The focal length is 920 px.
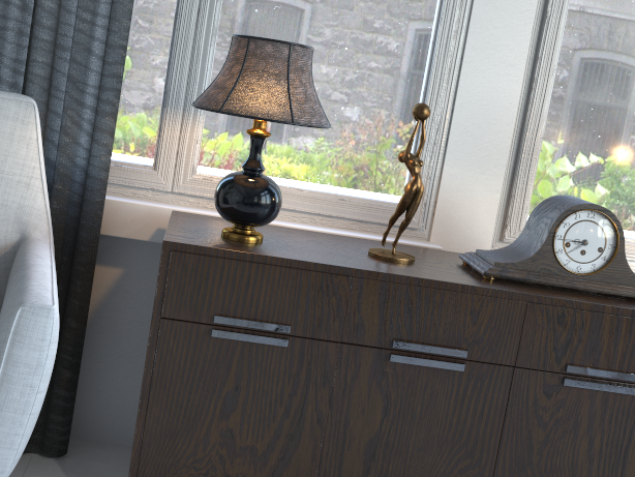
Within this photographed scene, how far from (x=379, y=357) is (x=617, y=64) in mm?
1009

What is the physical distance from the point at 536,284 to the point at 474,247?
38cm

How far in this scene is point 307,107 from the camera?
1.72 m

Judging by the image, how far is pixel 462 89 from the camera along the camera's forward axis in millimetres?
2189

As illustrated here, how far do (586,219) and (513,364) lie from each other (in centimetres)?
33

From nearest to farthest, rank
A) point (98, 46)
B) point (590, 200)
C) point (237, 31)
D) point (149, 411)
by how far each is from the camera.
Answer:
point (149, 411) → point (98, 46) → point (237, 31) → point (590, 200)

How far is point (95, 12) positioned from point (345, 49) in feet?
1.94

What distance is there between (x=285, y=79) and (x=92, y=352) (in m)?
0.90

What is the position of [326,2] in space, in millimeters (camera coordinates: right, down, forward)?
(21, -555, 2138)

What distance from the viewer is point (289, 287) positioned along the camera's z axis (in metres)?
1.72

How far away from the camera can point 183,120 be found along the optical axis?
212 cm

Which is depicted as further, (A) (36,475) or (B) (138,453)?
(A) (36,475)

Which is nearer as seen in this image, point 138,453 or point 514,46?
point 138,453

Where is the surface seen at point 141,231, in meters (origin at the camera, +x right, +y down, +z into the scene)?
(-0.41, -0.02, 2.09)

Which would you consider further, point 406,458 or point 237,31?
point 237,31

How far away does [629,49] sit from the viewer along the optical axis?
2.24 meters

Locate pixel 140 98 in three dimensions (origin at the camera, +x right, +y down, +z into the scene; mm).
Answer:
(-419, -329, 2129)

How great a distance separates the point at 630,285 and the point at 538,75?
0.58 metres

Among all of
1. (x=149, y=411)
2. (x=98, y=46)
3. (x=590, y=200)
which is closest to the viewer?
(x=149, y=411)

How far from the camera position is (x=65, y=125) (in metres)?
1.96

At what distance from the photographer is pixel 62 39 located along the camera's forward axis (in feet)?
6.42

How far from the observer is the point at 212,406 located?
1743 mm

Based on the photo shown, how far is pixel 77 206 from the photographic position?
6.65 ft
